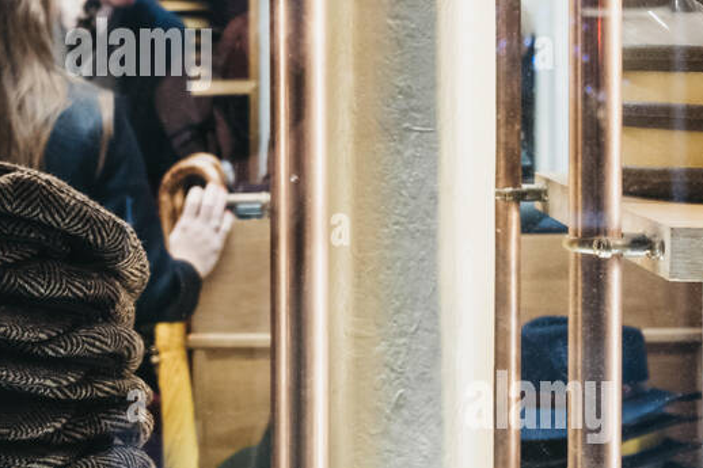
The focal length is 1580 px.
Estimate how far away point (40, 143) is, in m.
2.82
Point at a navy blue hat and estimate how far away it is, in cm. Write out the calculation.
Pixel: (557, 377)
Endpoints: (523, 369), (673, 396)
Size in pixels = √((673 − 523)² + (396 − 369)²) = 152 px
Physical size ≈ 25.3 cm
Depth = focal length × physical size ÷ size in pixels = 1580 × 25.3 ÷ 152 = 263.0 cm
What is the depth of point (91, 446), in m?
2.44
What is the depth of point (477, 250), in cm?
258.5
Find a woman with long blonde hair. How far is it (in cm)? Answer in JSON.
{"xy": [23, 92], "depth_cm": 280.5}
